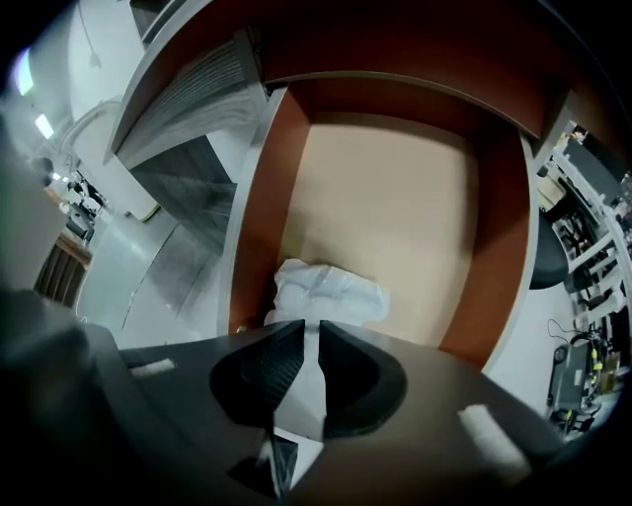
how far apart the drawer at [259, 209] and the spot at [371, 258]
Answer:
It comes to 9.4 centimeters.
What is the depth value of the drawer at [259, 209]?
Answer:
About 9.6 centimeters from the camera.
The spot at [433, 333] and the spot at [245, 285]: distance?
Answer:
16.5 centimeters
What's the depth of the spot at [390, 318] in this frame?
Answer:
Its depth is about 11.4 centimeters.
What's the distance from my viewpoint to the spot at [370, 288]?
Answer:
About 11.4 centimeters.
